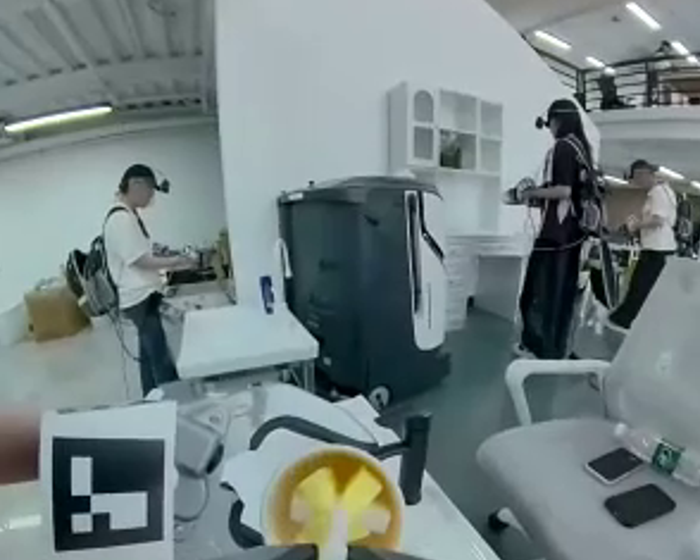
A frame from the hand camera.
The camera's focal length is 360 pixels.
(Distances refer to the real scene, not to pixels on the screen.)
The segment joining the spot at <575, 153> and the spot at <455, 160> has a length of 121 centimeters.
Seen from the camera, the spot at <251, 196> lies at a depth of 181 centimeters.
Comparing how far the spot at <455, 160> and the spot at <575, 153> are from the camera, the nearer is the spot at <575, 153>.
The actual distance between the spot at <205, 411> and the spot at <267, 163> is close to 180 centimeters.
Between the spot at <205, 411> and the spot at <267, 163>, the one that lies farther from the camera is the spot at <267, 163>.
